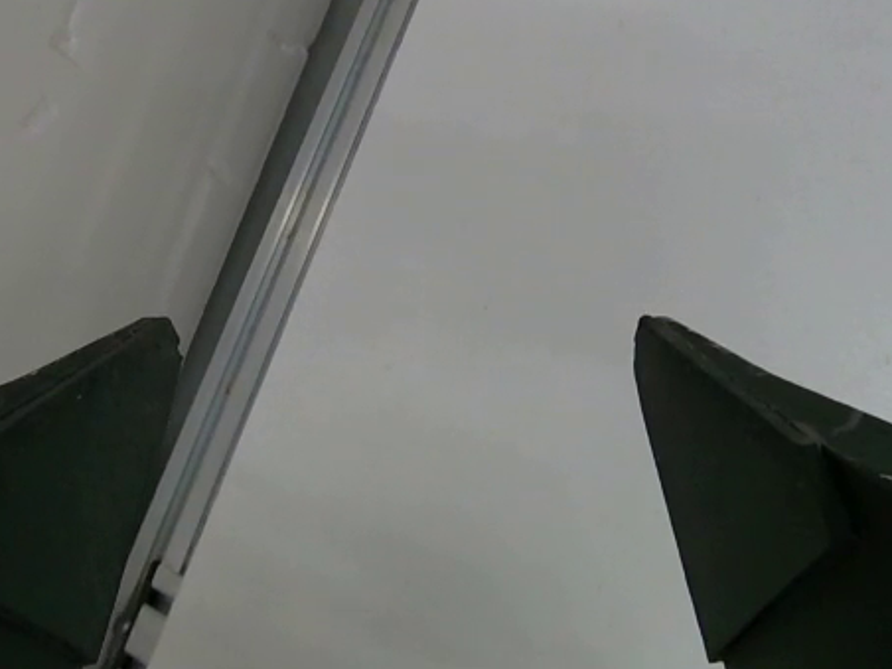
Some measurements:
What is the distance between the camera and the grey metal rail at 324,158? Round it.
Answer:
approx. 37 centimeters
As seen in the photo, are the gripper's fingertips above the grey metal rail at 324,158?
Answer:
no
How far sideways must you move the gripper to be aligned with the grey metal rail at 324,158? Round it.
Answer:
4 centimeters left
